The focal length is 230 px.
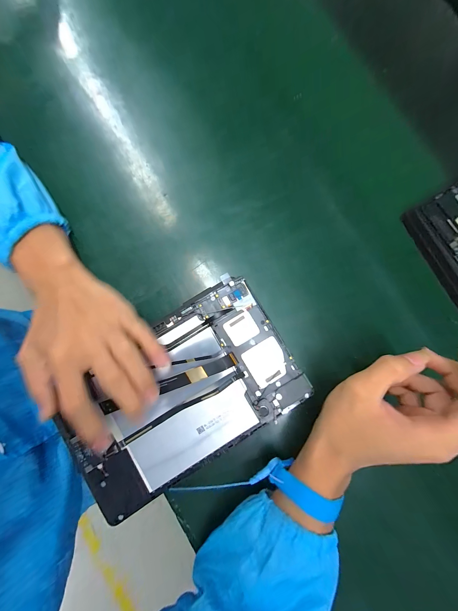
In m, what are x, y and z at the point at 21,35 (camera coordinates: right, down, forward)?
(-0.333, -0.432, 0.369)

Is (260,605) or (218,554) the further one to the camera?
(218,554)

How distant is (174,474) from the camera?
236 millimetres

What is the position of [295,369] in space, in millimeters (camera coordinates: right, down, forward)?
(71, 70, 252)

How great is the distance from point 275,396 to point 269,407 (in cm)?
1.3

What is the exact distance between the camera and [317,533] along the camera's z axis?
0.202 meters

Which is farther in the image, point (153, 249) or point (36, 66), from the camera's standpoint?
point (36, 66)

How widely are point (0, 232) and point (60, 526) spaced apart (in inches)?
11.37

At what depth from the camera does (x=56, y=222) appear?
0.258m

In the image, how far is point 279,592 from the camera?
18.9 centimetres

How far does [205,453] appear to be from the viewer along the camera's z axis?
241 millimetres

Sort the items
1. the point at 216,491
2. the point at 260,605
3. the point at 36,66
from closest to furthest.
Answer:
the point at 260,605, the point at 216,491, the point at 36,66

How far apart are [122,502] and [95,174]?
37.7 centimetres

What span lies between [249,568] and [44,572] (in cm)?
17.1

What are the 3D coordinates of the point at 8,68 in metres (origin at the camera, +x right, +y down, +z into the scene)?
(-0.374, -0.400, 0.388)

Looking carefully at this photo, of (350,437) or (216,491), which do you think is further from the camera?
(216,491)

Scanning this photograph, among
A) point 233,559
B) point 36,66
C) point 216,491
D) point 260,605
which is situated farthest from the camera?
point 36,66

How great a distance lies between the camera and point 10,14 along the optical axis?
35.7cm

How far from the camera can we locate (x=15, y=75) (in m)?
0.394

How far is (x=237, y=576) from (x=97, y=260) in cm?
34.8

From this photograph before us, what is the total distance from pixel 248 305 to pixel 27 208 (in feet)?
0.812

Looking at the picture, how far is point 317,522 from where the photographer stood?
206 mm

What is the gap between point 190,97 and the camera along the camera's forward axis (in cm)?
74.8
